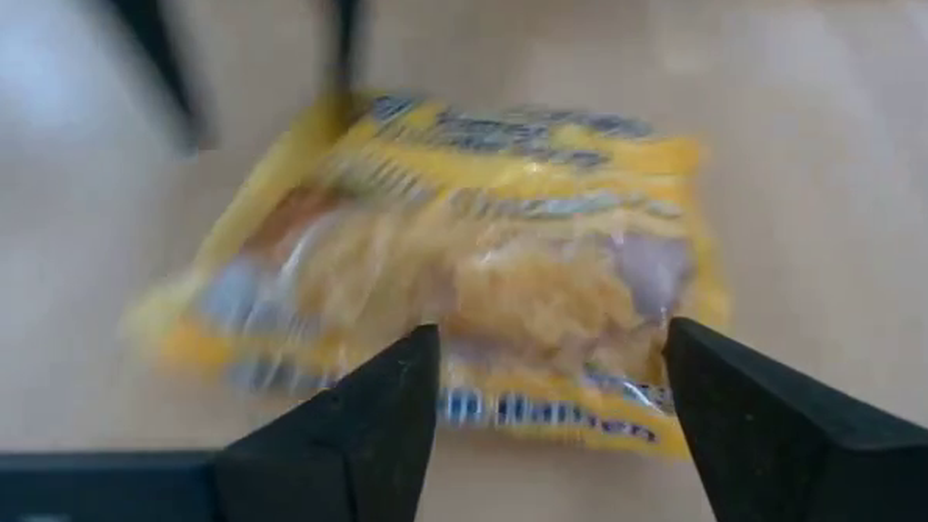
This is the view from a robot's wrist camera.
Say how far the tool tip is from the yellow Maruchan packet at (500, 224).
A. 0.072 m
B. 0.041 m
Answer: B
